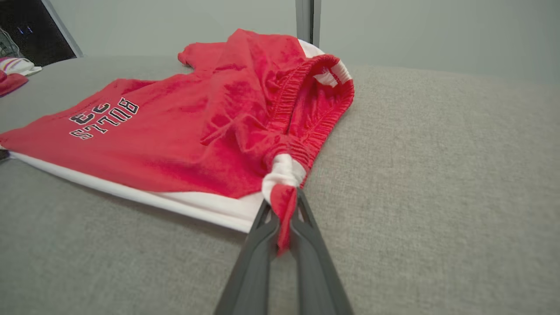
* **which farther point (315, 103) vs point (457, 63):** point (457, 63)
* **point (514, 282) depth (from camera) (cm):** 10
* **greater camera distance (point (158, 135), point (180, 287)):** point (158, 135)
